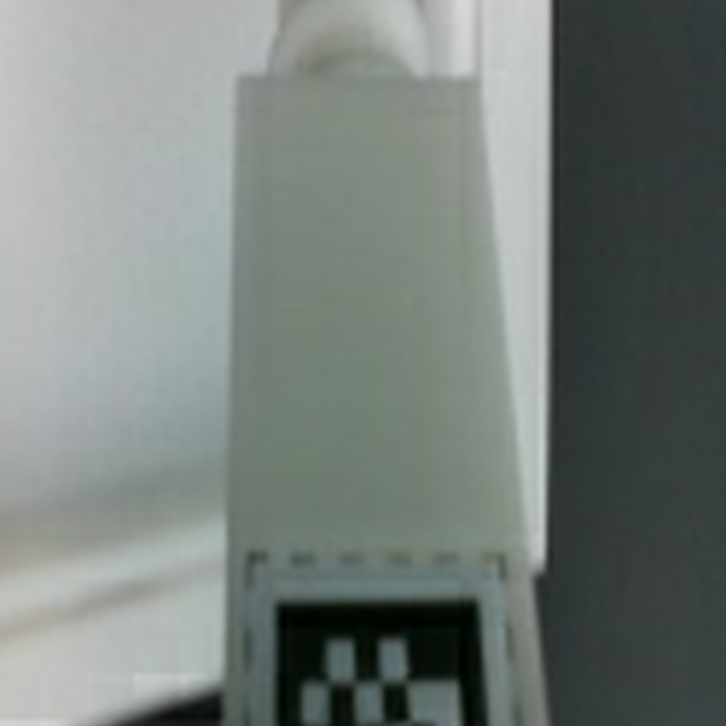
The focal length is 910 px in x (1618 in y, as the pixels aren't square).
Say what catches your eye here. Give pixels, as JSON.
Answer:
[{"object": "held leg", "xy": [397, 490]}]

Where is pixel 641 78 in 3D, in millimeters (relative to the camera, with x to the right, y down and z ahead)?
(91, -52, 306)

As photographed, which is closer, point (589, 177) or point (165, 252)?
point (165, 252)

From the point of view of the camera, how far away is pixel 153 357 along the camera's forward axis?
27.3 cm

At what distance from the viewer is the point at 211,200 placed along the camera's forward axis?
269 millimetres

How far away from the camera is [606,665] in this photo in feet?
1.13

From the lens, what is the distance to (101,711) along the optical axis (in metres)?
0.26

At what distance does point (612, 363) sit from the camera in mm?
322

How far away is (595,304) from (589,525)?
0.05 metres

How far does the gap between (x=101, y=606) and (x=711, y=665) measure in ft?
0.77

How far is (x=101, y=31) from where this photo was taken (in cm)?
25.4

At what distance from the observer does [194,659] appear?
0.27 metres

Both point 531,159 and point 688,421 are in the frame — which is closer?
point 531,159

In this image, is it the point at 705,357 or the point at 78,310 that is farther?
the point at 705,357

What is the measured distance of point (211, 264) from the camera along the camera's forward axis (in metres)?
0.27

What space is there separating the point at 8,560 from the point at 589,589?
0.20 meters

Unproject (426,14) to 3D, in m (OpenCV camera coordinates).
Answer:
(0.018, -0.054, 0.258)

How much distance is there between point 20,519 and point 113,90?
0.08 meters
